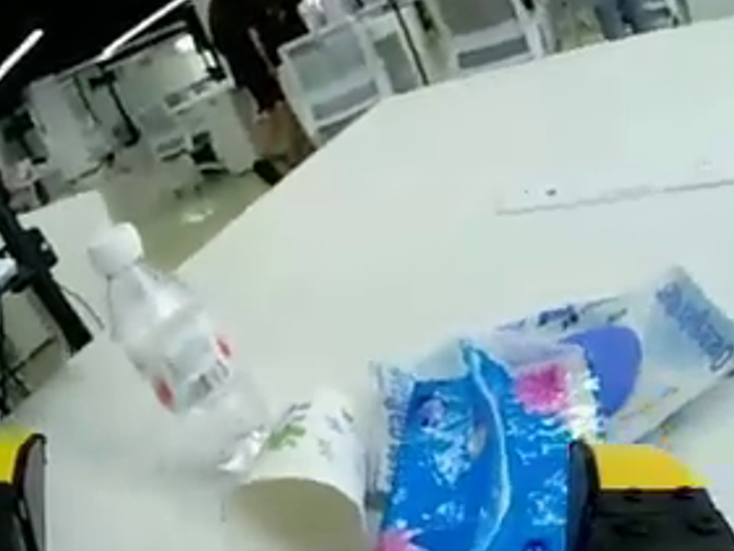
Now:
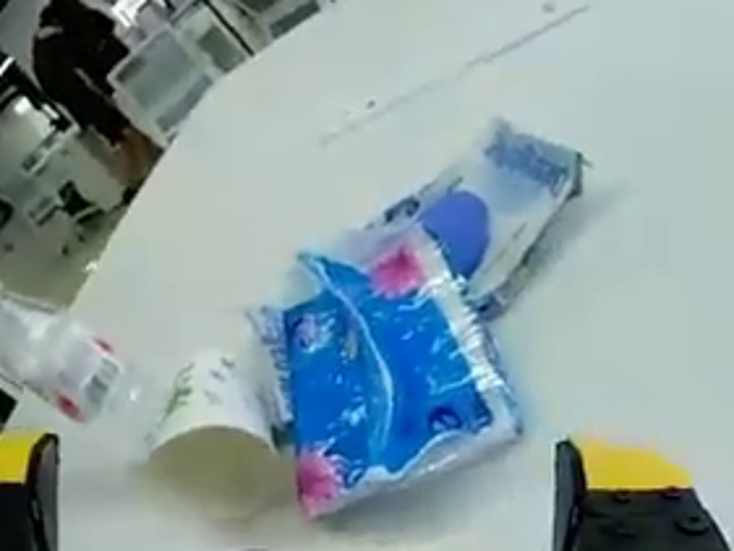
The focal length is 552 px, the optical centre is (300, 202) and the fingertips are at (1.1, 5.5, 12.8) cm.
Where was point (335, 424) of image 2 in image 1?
[431, 515]
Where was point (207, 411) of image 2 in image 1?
[316, 462]
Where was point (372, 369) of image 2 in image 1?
[493, 481]
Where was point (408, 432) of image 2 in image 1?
out of view
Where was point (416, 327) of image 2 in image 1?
[542, 450]
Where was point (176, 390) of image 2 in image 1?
[286, 424]
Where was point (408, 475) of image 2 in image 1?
out of view
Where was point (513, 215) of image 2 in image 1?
[667, 371]
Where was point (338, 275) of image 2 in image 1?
[487, 371]
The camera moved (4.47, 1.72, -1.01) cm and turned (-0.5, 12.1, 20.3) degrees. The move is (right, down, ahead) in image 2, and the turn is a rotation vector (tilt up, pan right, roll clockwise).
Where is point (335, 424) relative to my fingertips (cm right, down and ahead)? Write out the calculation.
Same point in image 1: (431, 515)
Lens distortion: too large to triangulate
Depth by eye ≈ 24.9 cm
Right of the camera ≈ 1.7 cm
Down from the camera ≈ 10.6 cm
From the fingertips = (right, down, depth) - fingertips = (1.7, 10.6, 24.9) - (1.1, 5.5, 12.8) = (0.6, 5.1, 12.1) cm
Between the fingers? no
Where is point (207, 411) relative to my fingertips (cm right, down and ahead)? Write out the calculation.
Same point in image 1: (316, 462)
Lens distortion: too large to triangulate
Depth by eye ≈ 24.8 cm
Right of the camera ≈ -4.4 cm
Down from the camera ≈ 10.0 cm
From the fingertips = (right, down, depth) - fingertips = (-4.4, 10.0, 24.8) - (1.1, 5.5, 12.8) = (-5.5, 4.5, 12.0) cm
Between the fingers? no
